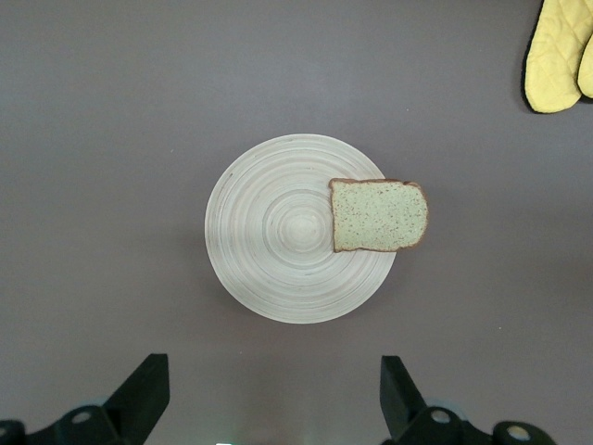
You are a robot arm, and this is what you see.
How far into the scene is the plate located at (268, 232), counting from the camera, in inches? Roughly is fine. Depth: 23 inches.
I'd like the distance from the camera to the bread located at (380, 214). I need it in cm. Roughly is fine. Its depth is about 53 centimeters.
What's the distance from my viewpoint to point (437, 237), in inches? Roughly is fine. I'd say 24 inches.
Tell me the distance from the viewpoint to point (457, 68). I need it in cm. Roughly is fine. I'd say 54 centimeters.
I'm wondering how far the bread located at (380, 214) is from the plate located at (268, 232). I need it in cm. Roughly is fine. roughly 18 centimeters
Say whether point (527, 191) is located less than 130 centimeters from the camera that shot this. yes
